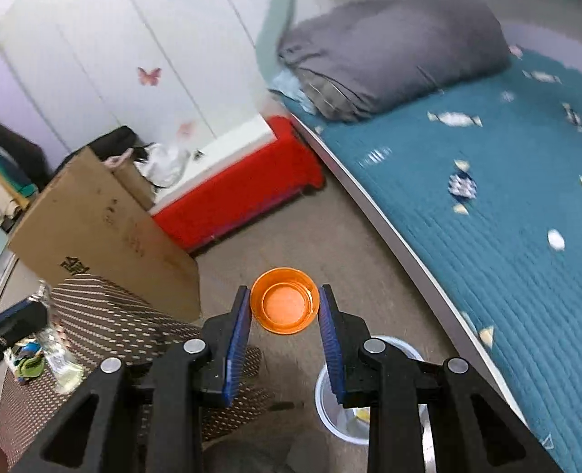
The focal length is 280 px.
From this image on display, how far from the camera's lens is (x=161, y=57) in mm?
1044

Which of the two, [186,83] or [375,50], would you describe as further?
[186,83]

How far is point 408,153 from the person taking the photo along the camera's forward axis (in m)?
0.662

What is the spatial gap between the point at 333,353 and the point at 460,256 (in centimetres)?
45.7

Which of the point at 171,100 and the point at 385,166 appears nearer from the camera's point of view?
the point at 385,166

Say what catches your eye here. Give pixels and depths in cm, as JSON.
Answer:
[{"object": "orange cap", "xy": [283, 305], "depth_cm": 12.3}]

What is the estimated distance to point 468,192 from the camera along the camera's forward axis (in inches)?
20.06

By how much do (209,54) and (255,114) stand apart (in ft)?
1.363

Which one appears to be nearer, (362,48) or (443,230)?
(443,230)

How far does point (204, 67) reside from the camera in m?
1.145

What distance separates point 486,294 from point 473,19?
973mm

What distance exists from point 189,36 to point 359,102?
2.994 ft

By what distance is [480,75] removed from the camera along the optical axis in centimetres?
73.7

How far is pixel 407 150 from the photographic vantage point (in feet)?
2.203

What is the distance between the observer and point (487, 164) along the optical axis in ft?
1.729

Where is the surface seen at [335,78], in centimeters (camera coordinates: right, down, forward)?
(14.1, -48.4, 75.5)

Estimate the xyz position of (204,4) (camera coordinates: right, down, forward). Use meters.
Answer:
(-0.399, -1.083, 0.926)

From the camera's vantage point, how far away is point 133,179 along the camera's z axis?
3.683ft
